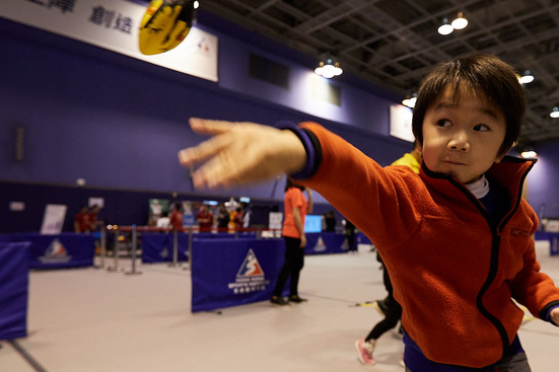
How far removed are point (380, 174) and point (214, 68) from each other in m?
11.1

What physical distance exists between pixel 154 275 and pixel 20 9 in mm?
5941

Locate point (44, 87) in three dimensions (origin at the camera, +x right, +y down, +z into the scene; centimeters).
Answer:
(-555, -232, 1056)

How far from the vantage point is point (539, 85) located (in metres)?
13.5

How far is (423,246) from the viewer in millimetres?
787

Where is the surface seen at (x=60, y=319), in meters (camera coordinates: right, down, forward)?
(-2.26, 1.44, 4.33)

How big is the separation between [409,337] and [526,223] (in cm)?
45

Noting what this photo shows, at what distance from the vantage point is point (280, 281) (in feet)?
15.9

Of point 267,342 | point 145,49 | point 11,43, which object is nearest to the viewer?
point 145,49

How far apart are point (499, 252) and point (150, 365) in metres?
2.77

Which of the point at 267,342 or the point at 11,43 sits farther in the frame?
the point at 11,43

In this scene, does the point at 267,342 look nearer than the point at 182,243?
Yes

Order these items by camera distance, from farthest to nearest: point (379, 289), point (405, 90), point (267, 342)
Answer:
point (405, 90)
point (379, 289)
point (267, 342)

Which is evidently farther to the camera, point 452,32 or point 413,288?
point 452,32

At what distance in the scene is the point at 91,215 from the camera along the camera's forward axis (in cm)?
1112

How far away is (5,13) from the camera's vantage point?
343 inches

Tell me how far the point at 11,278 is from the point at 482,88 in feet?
13.4

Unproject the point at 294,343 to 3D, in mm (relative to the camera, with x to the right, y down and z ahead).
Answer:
(148, 1394, 3225)

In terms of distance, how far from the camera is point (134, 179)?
11.6 m

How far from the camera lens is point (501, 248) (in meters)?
0.84

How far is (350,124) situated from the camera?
14.5 m

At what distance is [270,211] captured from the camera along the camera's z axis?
10194 mm

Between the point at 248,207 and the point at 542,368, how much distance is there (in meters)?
8.67
